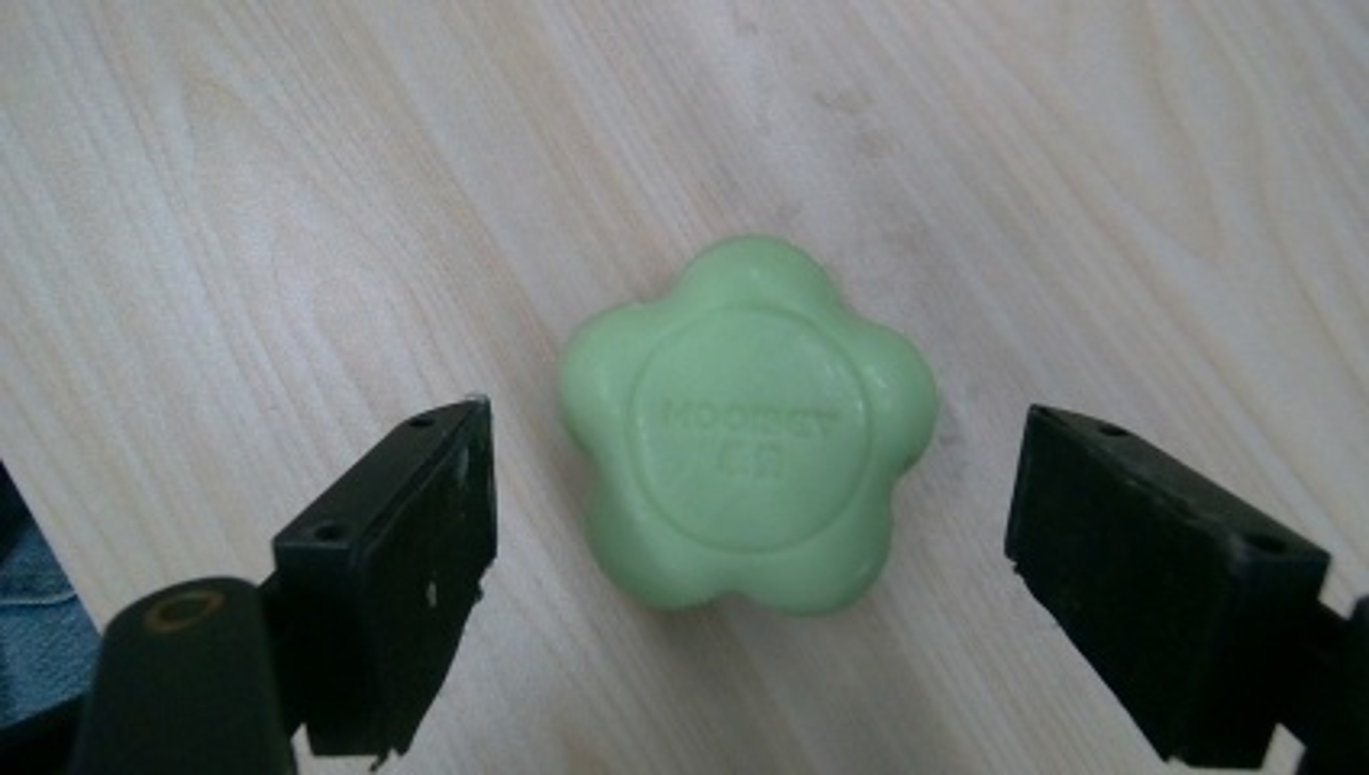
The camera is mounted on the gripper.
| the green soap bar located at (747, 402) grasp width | 6.1 cm |
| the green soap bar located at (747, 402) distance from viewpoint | 11.1 cm |
